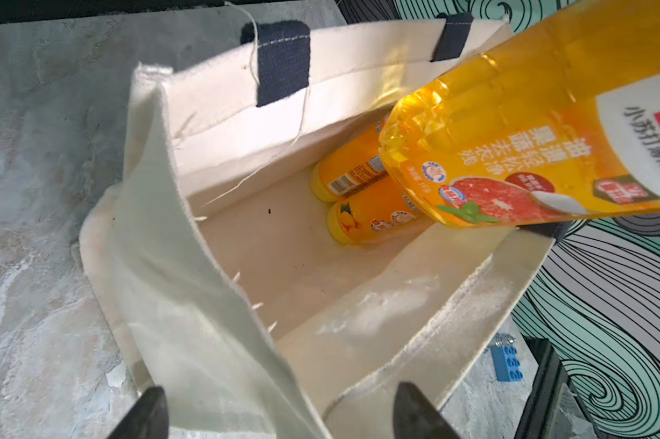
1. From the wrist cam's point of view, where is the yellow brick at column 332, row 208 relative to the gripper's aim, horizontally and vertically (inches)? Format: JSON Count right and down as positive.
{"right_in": null, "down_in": null}
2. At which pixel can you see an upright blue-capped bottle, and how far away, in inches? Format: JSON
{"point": null, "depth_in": null}
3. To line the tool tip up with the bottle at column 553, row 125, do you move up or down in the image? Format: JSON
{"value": "up"}
